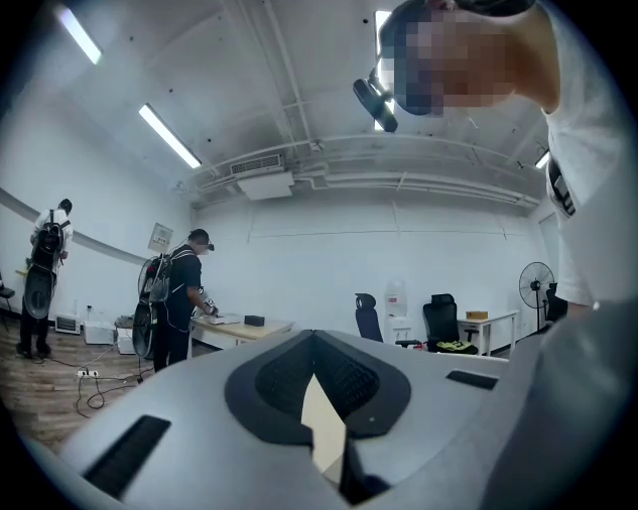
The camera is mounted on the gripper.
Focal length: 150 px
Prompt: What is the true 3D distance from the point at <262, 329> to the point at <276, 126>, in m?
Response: I get 2.822 meters.

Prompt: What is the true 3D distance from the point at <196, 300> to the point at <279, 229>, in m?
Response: I get 1.884 meters.

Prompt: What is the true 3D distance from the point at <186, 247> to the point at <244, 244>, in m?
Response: I get 1.627 meters.

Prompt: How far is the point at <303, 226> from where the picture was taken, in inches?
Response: Its depth is about 104.7 inches.

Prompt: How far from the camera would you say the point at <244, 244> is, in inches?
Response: That's 109.6 inches.

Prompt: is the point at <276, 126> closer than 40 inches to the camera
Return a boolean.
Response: False

